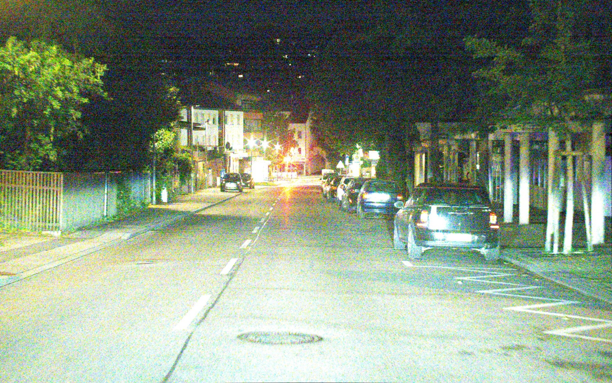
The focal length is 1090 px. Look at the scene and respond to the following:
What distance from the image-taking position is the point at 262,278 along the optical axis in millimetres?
16160

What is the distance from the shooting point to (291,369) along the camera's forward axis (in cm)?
847

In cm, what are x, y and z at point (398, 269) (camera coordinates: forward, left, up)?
(1823, -158, -136)

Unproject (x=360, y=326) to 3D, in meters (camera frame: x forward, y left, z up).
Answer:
(10.98, -0.56, -1.38)

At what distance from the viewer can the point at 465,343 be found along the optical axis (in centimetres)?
1008

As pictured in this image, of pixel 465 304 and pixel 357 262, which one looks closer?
pixel 465 304

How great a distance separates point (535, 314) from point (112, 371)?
5.83 m

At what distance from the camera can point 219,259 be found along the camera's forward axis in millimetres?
19794

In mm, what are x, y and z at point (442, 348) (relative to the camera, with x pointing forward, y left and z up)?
(9788, -1244, -1425)

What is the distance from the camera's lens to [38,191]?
85.1ft

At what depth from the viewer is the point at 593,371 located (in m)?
8.76

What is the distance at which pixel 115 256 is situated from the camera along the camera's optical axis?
20990 millimetres

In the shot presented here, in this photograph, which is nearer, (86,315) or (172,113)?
(86,315)

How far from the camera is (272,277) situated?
16.3 meters

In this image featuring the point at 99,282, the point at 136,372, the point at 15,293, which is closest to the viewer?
the point at 136,372

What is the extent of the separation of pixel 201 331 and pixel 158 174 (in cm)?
3916

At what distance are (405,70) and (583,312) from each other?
23.9 meters

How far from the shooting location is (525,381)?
8.20 meters

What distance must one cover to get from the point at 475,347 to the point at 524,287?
6.34 meters

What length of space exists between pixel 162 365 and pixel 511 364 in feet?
9.37

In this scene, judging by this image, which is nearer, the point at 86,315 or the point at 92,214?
the point at 86,315

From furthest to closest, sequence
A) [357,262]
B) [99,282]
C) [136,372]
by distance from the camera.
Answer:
[357,262]
[99,282]
[136,372]

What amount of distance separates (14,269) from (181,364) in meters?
9.38
